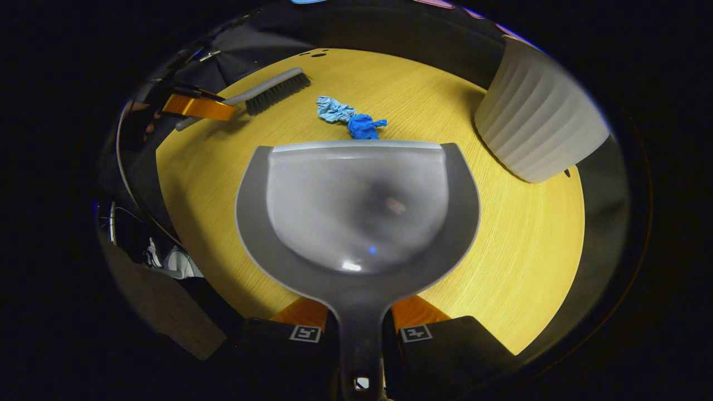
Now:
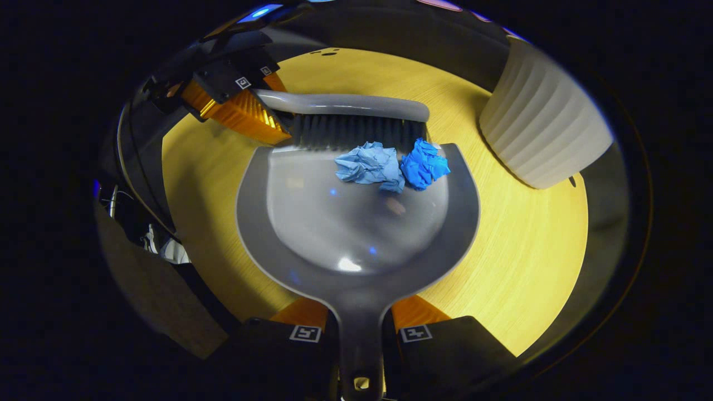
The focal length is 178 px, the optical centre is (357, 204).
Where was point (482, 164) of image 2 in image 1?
[480, 162]
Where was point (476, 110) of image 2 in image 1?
[471, 108]
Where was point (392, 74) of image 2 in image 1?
[385, 74]
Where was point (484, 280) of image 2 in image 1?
[487, 275]
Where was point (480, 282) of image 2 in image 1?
[484, 276]
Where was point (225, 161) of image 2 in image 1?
[222, 169]
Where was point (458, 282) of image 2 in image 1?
[464, 277]
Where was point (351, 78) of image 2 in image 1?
[344, 78]
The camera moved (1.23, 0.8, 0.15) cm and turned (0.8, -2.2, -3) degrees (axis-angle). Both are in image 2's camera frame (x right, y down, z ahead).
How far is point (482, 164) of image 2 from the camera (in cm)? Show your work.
Match in image 1: (480, 162)
Lens distortion: too large to triangulate
Depth by eye: about 20.0 cm
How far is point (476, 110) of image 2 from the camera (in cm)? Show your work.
Match in image 1: (471, 108)
Lens distortion: too large to triangulate
Depth by eye: about 25.2 cm
